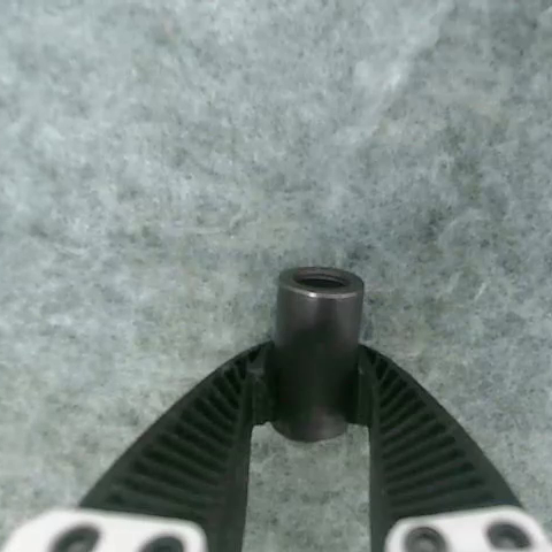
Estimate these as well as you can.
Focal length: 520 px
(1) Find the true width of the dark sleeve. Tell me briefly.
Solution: Maybe 0.020m.
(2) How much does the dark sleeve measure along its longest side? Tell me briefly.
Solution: I make the dark sleeve about 0.042m.
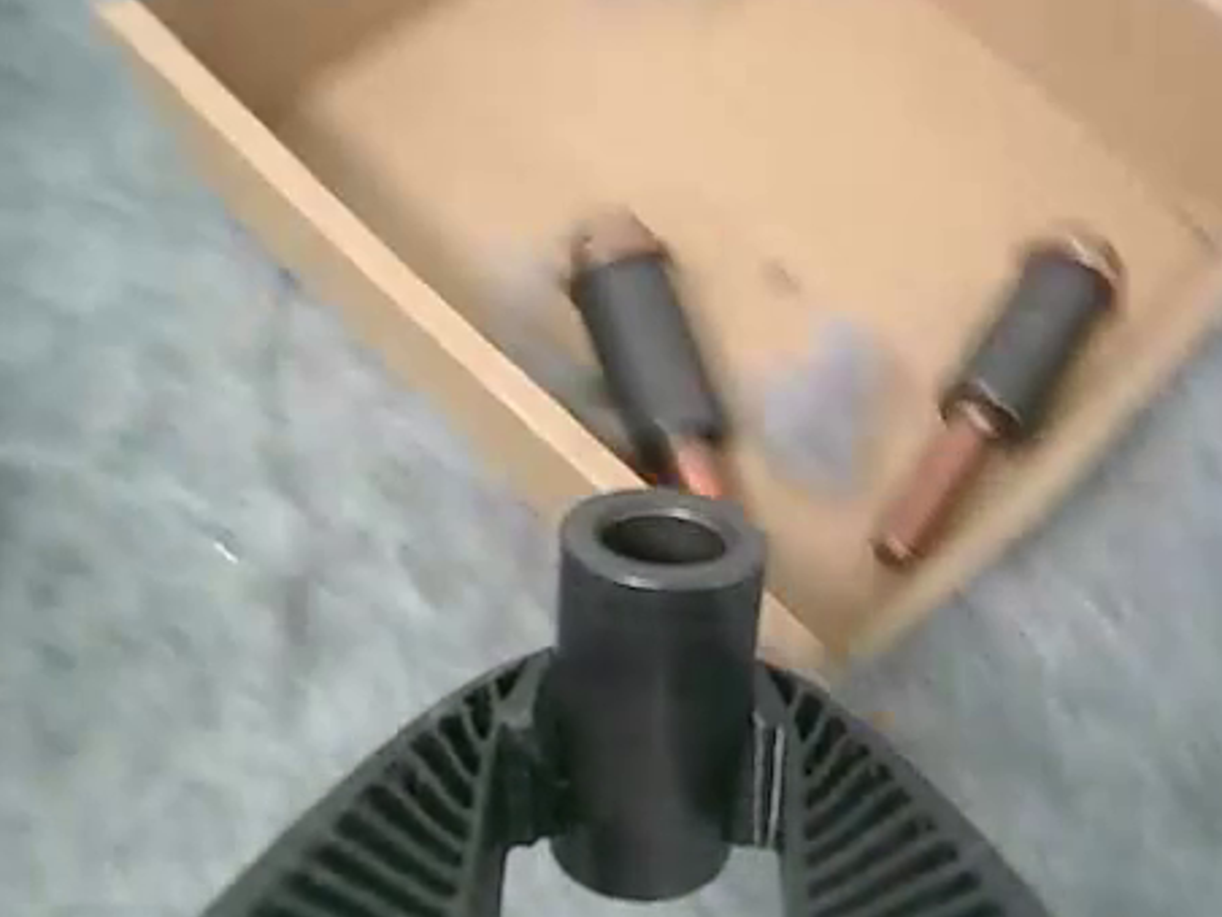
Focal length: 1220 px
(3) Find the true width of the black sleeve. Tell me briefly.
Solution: Maybe 0.020m.
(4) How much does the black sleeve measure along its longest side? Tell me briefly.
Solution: I make the black sleeve about 0.040m.
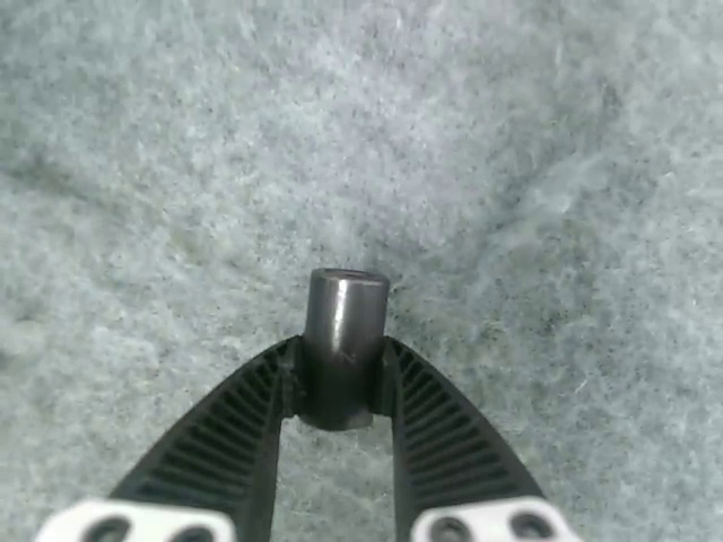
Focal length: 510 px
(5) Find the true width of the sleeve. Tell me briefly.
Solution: Maybe 0.019m.
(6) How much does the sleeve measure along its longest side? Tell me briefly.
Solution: I make the sleeve about 0.038m.
